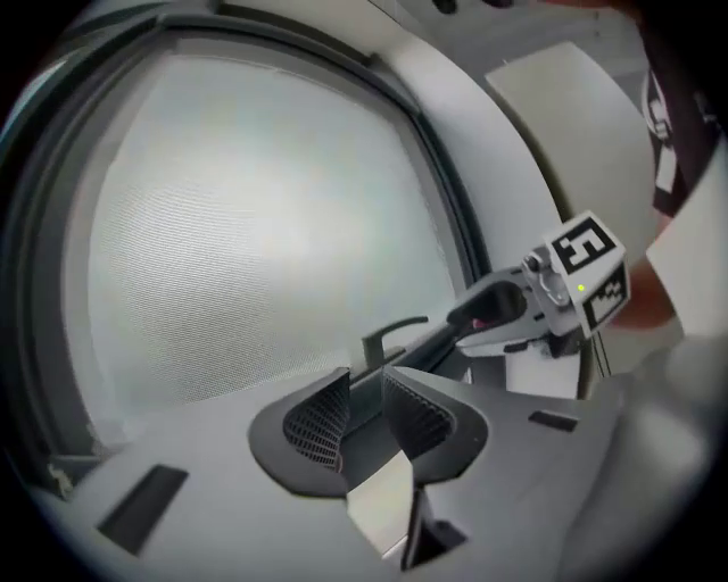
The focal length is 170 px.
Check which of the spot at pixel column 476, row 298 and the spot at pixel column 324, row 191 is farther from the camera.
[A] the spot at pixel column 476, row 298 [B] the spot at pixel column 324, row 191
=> [B] the spot at pixel column 324, row 191
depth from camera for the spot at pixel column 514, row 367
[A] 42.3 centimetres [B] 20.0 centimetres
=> [A] 42.3 centimetres
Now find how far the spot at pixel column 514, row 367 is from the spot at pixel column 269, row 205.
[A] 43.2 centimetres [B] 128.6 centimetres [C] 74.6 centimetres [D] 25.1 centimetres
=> [C] 74.6 centimetres
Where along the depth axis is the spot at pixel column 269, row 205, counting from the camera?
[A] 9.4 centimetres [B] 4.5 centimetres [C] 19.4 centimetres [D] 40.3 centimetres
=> [C] 19.4 centimetres
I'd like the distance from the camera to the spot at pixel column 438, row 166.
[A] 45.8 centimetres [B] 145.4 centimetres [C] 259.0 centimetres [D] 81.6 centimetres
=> [A] 45.8 centimetres
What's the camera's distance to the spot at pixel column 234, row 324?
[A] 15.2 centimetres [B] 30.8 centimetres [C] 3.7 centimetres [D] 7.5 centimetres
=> [A] 15.2 centimetres
